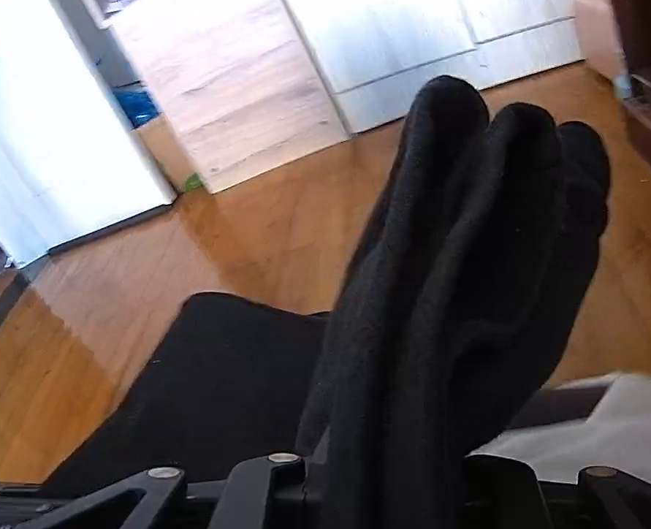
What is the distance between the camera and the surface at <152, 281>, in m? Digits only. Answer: 1.300
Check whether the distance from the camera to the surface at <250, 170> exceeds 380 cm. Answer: no
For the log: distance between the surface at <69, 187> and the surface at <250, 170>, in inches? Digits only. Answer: 29.9
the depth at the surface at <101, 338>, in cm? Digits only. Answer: 119.0
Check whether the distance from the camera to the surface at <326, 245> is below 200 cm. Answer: yes
